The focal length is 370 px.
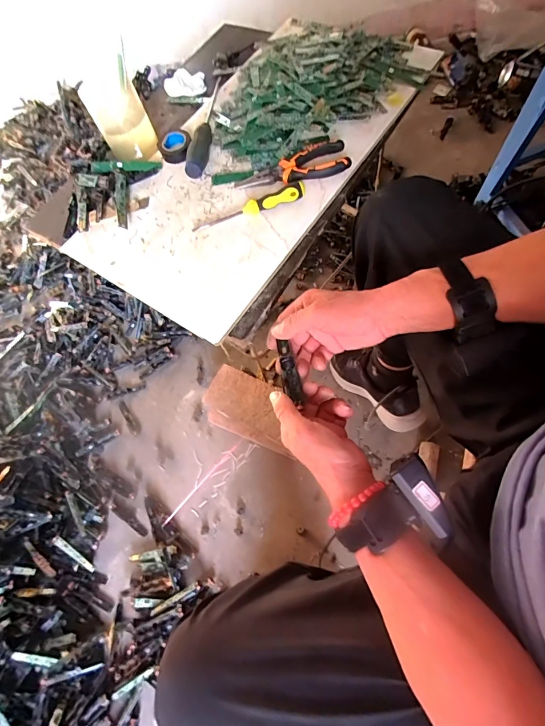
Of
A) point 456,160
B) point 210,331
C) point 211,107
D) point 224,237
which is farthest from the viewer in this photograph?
point 456,160

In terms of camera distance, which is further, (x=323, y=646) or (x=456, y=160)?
(x=456, y=160)

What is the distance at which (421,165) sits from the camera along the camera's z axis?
989mm

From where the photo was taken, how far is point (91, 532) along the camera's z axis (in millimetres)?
763

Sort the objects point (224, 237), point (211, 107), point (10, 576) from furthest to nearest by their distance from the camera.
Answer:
1. point (10, 576)
2. point (211, 107)
3. point (224, 237)

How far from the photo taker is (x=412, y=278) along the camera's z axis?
35.6 cm

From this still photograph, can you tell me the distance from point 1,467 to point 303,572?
721mm

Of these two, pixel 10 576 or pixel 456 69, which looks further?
pixel 456 69

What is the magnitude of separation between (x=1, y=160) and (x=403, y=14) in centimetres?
123.4

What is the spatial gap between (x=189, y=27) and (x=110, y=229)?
0.95 meters

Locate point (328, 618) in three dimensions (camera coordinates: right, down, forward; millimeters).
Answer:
(47, 215, 308)

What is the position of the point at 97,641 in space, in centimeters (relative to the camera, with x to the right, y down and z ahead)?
(-32.9, 52.4, 68.9)

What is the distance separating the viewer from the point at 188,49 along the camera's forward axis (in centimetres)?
109.8

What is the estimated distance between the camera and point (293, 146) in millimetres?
517

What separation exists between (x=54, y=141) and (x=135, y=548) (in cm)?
122.5

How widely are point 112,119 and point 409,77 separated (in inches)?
17.04

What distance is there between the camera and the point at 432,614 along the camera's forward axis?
0.27 m

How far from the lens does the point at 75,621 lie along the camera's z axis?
699 mm

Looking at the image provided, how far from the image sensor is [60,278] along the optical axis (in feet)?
3.35

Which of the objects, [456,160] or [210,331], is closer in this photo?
[210,331]

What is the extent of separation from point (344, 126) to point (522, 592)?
584mm

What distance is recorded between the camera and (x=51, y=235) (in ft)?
1.78

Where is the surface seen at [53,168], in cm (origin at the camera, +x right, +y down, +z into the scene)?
(-67.5, -60.1, 113.3)
